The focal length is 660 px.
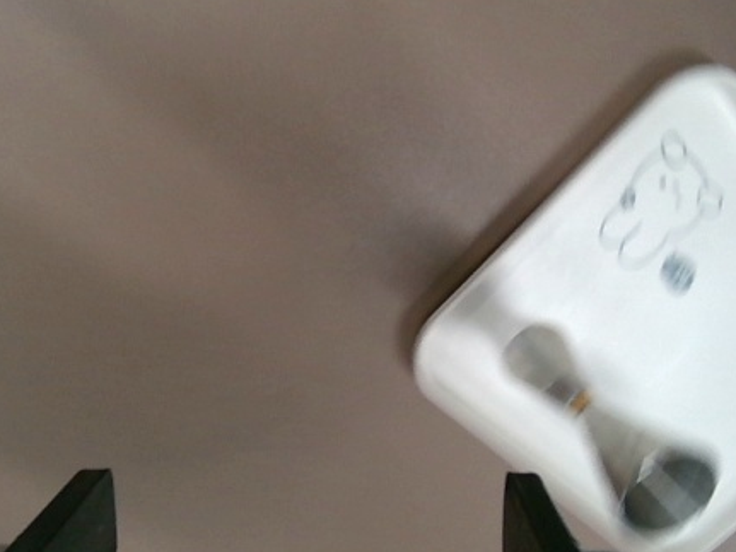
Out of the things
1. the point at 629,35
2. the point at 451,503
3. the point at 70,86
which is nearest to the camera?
the point at 70,86

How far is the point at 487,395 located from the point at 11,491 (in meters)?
0.262

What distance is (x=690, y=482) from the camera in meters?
0.281

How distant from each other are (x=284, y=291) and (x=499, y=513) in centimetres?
21.9

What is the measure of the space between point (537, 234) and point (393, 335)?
3.63 inches

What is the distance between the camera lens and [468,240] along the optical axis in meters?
0.343

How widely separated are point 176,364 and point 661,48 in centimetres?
28.7

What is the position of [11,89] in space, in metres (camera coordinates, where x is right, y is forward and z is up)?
(-0.145, 0.261, 0.075)

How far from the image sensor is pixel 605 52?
0.319 meters

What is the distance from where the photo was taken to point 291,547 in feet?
1.314

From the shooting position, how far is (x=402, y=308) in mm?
350

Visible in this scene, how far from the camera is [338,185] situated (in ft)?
1.027

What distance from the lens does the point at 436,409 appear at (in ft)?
1.259

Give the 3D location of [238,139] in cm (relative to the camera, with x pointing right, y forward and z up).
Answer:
(-5.8, 29.2, 6.1)

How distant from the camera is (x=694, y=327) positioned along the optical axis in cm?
40.5

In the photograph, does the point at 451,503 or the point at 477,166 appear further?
the point at 451,503

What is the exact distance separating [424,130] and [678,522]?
0.205m

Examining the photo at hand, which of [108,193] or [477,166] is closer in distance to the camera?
[108,193]

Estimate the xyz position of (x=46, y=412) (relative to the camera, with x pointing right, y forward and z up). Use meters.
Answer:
(-0.160, 0.325, -0.068)

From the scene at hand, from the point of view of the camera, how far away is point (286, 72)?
28.6cm

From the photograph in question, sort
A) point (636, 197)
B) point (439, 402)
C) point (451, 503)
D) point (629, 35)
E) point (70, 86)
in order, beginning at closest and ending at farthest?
point (70, 86), point (629, 35), point (636, 197), point (439, 402), point (451, 503)

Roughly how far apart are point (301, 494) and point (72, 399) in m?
0.140

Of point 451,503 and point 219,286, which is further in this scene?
point 451,503
